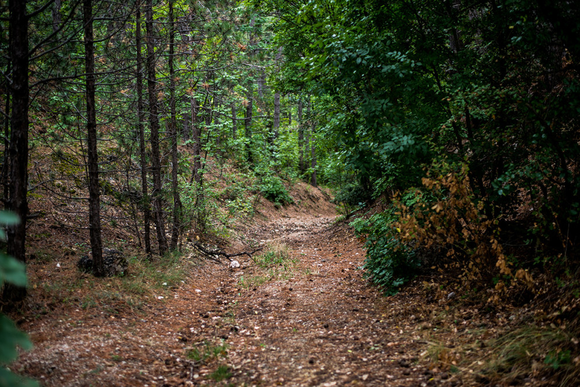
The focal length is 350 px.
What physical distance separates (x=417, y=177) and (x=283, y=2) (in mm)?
7772

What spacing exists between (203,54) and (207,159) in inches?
239

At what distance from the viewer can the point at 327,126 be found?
698cm

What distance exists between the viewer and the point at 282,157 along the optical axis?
70.3ft

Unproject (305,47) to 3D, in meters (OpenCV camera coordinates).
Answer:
(0.43, -3.98, 9.42)

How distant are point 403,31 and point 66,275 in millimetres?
7037

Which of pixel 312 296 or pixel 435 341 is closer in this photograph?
pixel 435 341

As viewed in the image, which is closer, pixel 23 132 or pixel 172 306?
pixel 23 132

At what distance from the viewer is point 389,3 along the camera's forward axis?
18.7 ft

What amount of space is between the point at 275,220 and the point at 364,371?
14.4 m

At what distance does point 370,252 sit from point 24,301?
5.60 metres

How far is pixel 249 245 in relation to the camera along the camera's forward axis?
11625mm

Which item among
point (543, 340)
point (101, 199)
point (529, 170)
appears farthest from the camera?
point (101, 199)

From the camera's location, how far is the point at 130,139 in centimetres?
811

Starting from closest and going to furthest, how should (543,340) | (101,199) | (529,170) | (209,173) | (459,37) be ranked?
(543,340), (529,170), (459,37), (101,199), (209,173)

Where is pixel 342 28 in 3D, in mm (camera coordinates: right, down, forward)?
(865, -2725, 5711)

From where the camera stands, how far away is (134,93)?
28.8ft

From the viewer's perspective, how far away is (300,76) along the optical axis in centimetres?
1062

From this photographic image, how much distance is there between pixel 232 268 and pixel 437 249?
5361 millimetres

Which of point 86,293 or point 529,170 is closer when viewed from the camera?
point 529,170

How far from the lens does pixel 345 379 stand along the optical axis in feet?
12.2

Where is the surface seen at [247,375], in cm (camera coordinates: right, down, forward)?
(-49, 210, 401)

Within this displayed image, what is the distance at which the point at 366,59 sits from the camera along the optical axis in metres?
5.29
